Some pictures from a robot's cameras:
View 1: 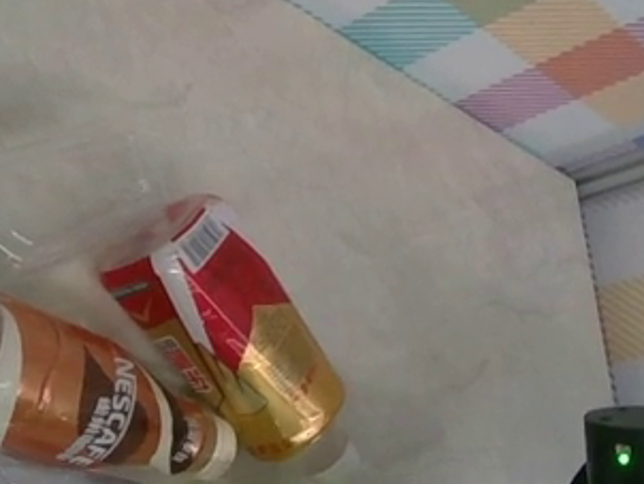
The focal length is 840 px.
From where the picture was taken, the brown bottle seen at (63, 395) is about 34.6 cm away.
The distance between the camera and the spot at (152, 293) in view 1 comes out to 41.8 cm.
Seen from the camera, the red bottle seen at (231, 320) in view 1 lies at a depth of 42.4 cm.
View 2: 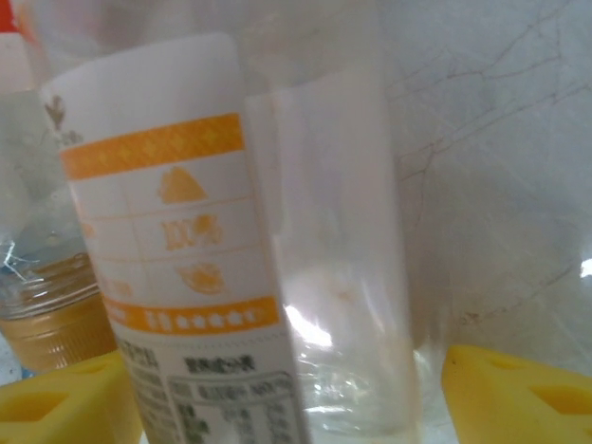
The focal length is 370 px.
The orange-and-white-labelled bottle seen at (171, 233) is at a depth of 5.8 cm.
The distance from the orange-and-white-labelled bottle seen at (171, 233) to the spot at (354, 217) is 5.1 cm.
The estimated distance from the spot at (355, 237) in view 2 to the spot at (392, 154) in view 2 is 2.3 cm.
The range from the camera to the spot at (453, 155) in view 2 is 8.4 cm.
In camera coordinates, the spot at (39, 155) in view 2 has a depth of 12.7 cm.
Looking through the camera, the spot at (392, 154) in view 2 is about 8.9 cm away.
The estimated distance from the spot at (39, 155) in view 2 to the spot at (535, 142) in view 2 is 14.8 cm.
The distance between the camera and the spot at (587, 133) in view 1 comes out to 90.2 cm.
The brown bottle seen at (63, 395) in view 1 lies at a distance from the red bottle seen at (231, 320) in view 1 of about 10.1 cm.
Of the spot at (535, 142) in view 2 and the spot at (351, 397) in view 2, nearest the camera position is the spot at (535, 142) in view 2.
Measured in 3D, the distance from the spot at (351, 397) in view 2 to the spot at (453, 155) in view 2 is 7.2 cm.
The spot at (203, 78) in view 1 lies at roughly 54.7 cm from the camera.
